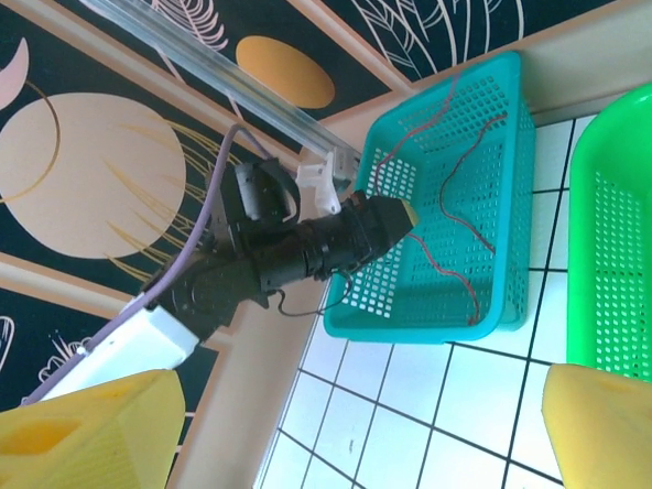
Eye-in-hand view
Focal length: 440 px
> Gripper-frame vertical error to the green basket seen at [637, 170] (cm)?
down: 5.8
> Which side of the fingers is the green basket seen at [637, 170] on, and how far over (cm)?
right: 26.4
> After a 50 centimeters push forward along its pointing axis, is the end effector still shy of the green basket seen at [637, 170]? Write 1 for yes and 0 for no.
0
